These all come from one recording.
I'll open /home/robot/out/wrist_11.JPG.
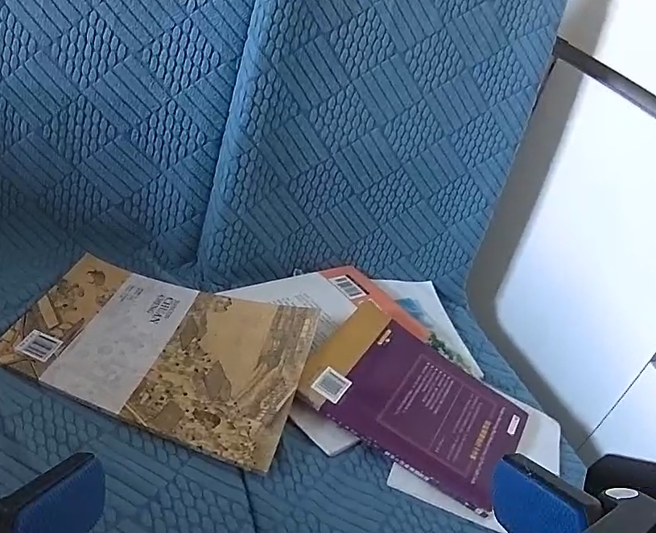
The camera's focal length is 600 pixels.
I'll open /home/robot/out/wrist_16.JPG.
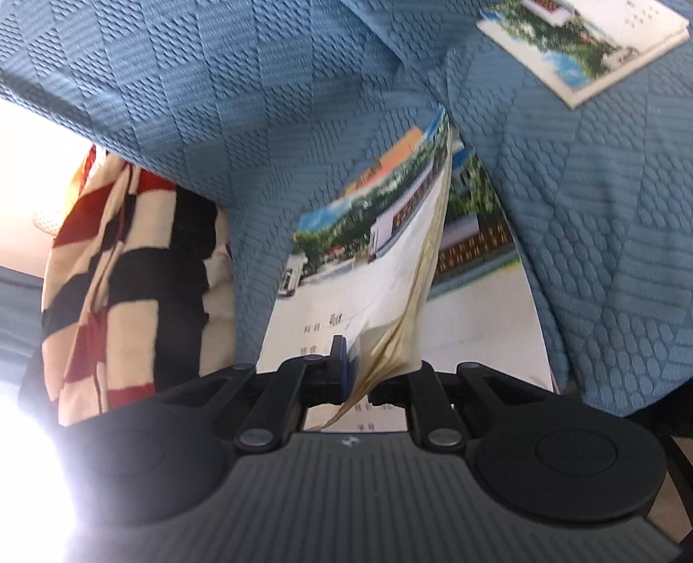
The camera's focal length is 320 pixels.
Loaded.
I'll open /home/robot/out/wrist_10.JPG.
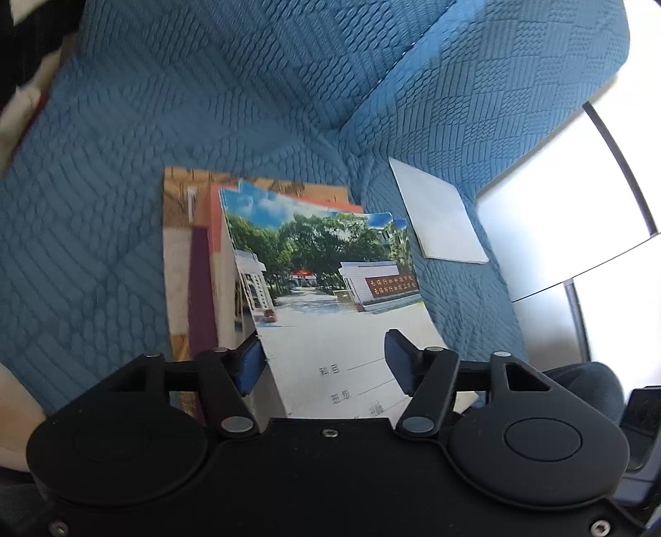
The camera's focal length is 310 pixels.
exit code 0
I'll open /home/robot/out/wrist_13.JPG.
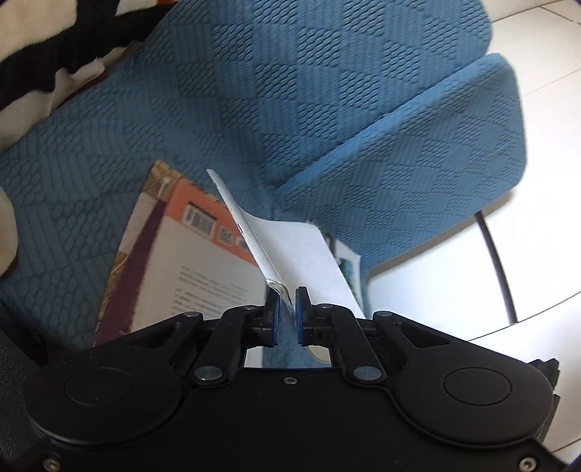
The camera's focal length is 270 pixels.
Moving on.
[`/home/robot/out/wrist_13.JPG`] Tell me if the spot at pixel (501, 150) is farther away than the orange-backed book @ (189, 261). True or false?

True.

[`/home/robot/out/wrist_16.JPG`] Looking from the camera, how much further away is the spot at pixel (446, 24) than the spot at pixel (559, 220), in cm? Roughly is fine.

7

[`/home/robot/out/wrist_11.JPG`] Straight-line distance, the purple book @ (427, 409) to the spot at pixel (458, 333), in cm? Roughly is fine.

19

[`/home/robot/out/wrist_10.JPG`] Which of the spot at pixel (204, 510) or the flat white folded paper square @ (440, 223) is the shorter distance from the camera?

spot at pixel (204, 510)

